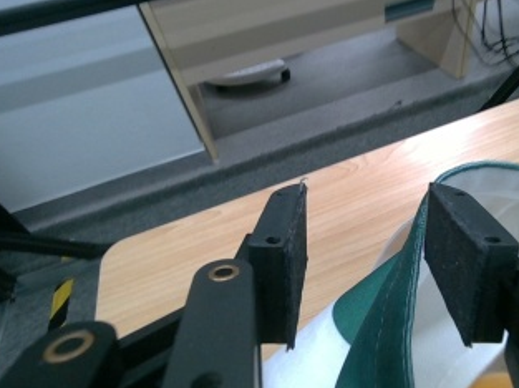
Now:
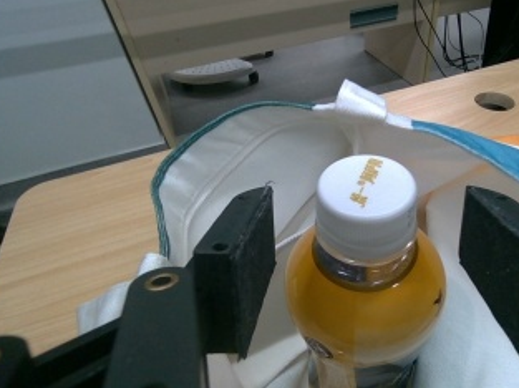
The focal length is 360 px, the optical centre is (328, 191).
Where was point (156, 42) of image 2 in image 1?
[193, 52]
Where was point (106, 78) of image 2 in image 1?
[148, 92]
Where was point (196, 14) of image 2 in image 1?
[230, 21]
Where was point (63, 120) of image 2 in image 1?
[110, 134]
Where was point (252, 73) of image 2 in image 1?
[284, 71]
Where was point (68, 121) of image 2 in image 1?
[115, 135]
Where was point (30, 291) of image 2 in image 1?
hidden
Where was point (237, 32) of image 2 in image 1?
[271, 35]
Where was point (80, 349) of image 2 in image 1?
on the gripper
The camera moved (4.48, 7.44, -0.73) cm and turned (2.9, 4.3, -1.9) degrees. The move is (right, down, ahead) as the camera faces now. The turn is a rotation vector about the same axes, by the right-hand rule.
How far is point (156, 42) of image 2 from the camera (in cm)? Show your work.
In image 1: (193, 52)
Lens distortion: small
Corrected for the turn = (193, 52) rotated by (-2.9, -4.3, 1.9) degrees = (169, 64)
Parallax in y = 64 − 42 = 22 px
Pixels from centre = 64 − 191 = -127 px
Depth = (focal length × move down − pixels from centre × move ahead) / parallax = (360 × 7.44 − (-127) × (-0.73)) / 22 = (2678.4 − 92.71) / 22 = 2585.69 / 22 = 117.5 cm
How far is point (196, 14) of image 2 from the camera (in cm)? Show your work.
In image 1: (230, 21)
Lens distortion: small
Corrected for the turn = (230, 21) rotated by (-2.9, -4.3, 1.9) degrees = (208, 36)
Parallax in y = 36 − 14 = 22 px
Pixels from centre = 36 − 191 = -155 px
Depth = (focal length × move down − pixels from centre × move ahead) / parallax = (360 × 7.44 − (-155) × (-0.73)) / 22 = (2678.4 − 113.15) / 22 = 2565.25 / 22 = 116.6 cm
